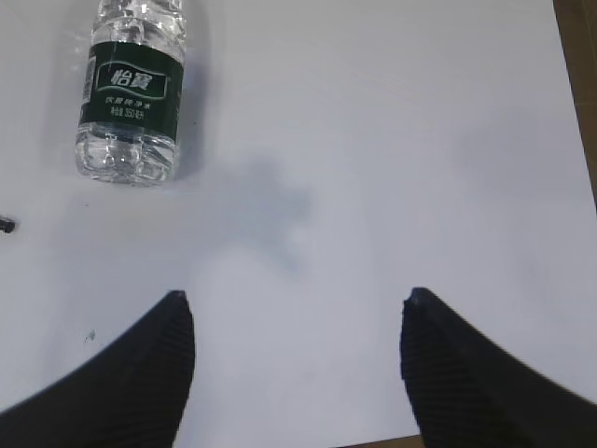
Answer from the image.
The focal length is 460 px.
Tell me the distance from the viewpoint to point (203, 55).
Point (203, 55) sits 35.7 cm from the camera.
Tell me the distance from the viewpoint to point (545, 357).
Point (545, 357) sits 34.4 cm from the camera.
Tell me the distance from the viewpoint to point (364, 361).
Point (364, 361) sits 33.3 cm from the camera.
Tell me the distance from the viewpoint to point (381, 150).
Point (381, 150) sits 35.7 cm from the camera.
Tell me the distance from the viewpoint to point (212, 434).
Point (212, 434) sits 31.7 cm from the camera.
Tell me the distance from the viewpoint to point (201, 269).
Point (201, 269) sits 33.3 cm from the camera.
